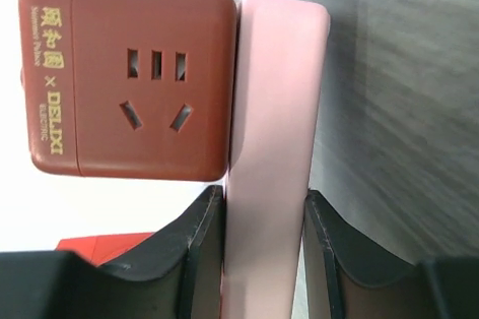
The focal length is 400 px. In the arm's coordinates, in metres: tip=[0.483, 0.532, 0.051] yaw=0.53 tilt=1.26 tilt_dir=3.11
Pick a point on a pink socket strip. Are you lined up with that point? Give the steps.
Pink socket strip: at (283, 33)
Spot straight below the gripper: (338, 181)
Error right in the picture ~ 0.021 m, after correcting for the viewing angle (in raw pixels, the point is left of the landing spot)
Error up in the picture ~ 0.060 m
Picture right, in the arm's axes = (cos(yaw), sin(yaw)) = (cos(0.53), sin(0.53)) = (0.863, 0.506)
Picture up, in the arm's axes = (-sin(yaw), cos(yaw)) = (-0.506, 0.863)
Move = error right * picture right + error up * picture up = 0.021 * (0.863, 0.506) + 0.060 * (-0.506, 0.863) = (-0.012, 0.062) m
Target = tip + move = (0.483, 0.532) + (-0.012, 0.062) = (0.471, 0.594) m
Distance to move = sqrt((-0.012)**2 + 0.062**2) = 0.063 m
Lined up (within 0.02 m)? 0.063 >= 0.02, so no
